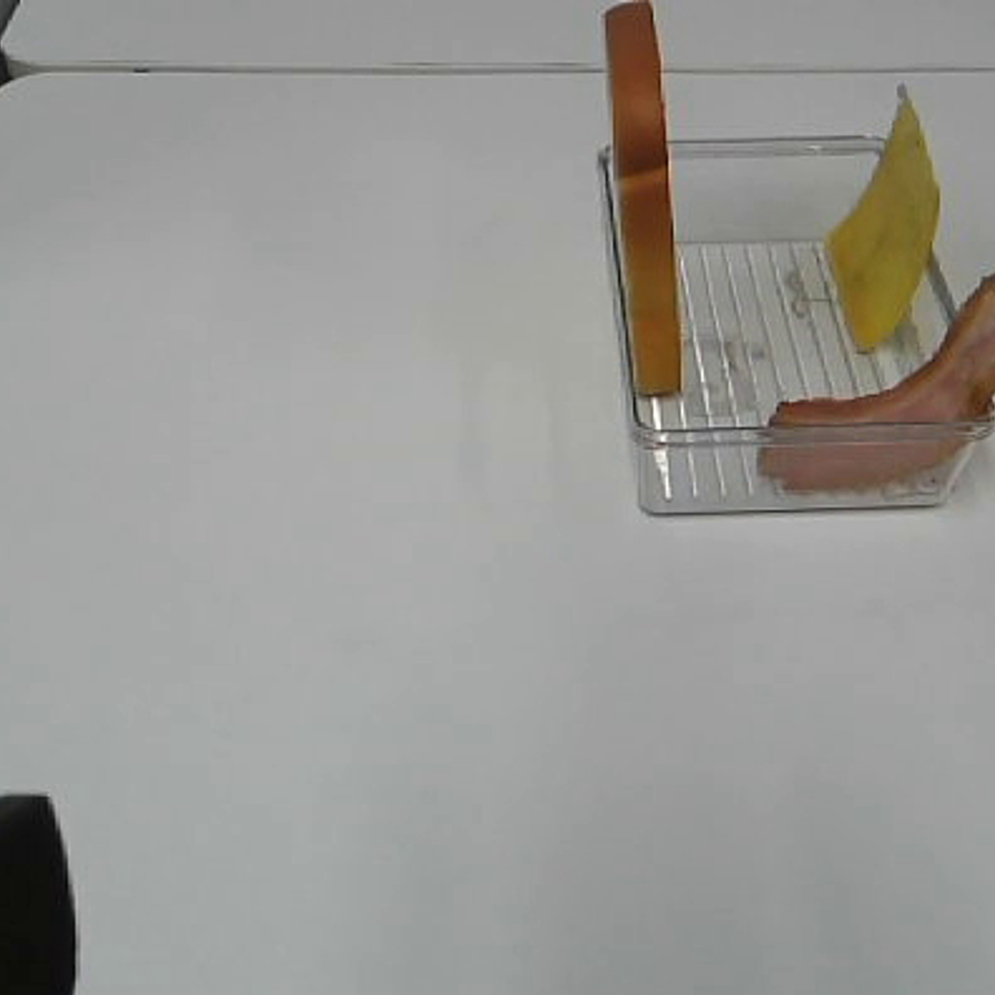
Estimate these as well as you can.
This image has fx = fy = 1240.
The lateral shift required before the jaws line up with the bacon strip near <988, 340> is 15.7 cm to the right.
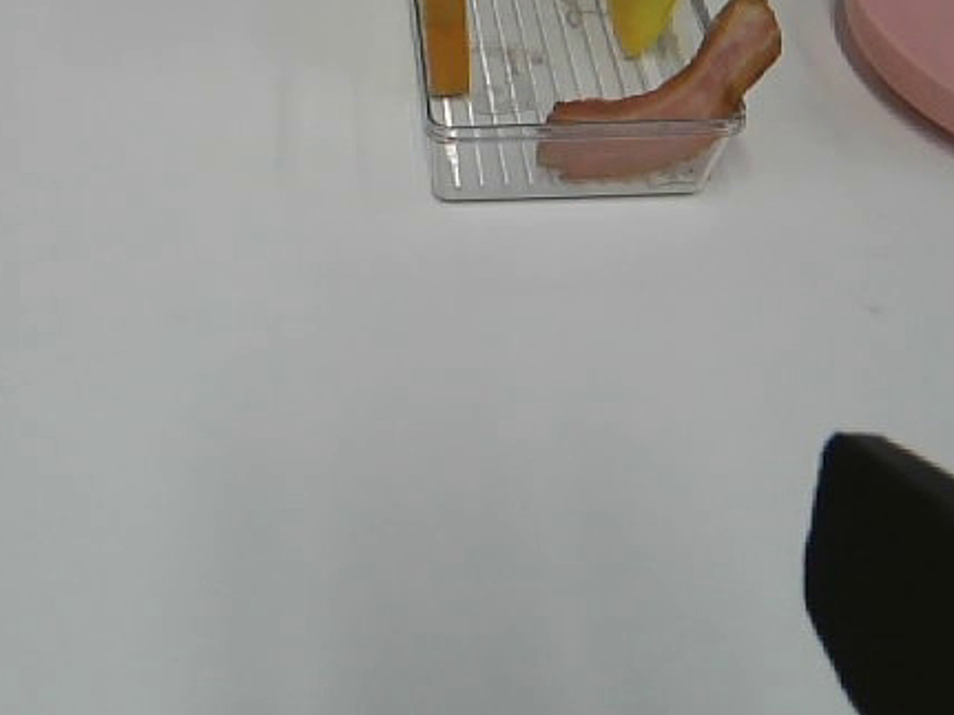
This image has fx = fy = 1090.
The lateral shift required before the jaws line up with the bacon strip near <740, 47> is 15.7 cm to the right.
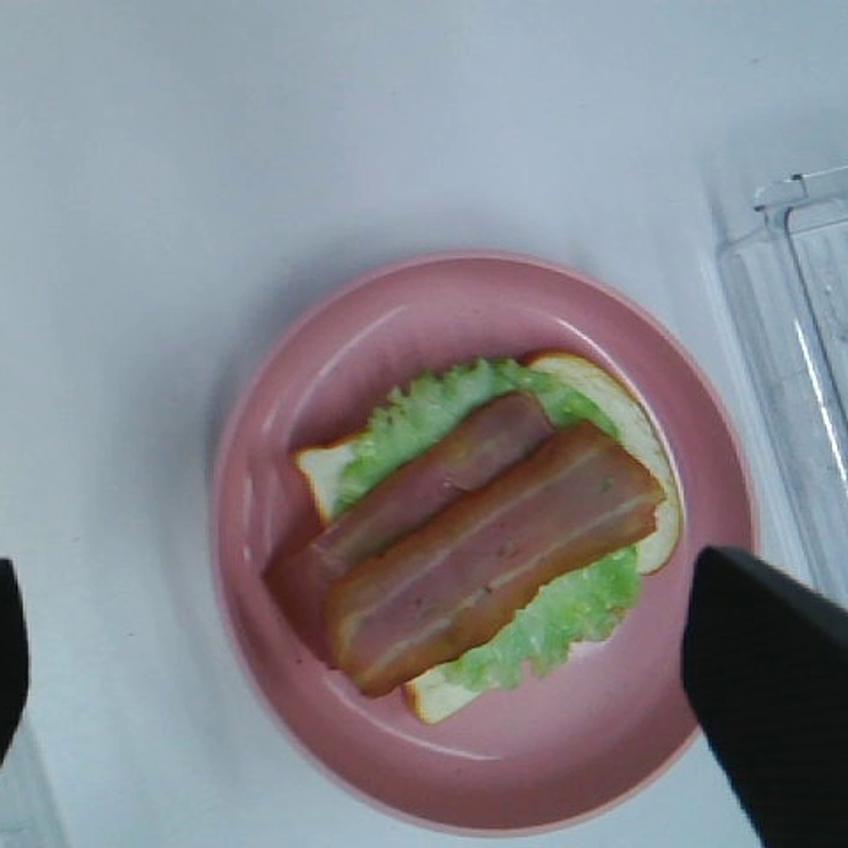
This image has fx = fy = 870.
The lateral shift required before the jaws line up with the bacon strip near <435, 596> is 3.0 cm to the right.
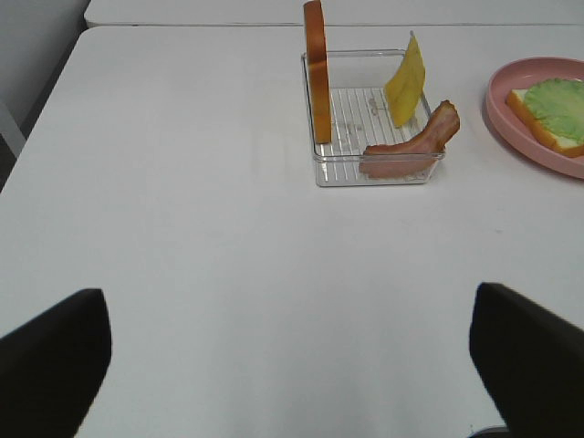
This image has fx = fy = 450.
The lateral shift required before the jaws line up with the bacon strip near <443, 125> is 15.7 cm to the right.
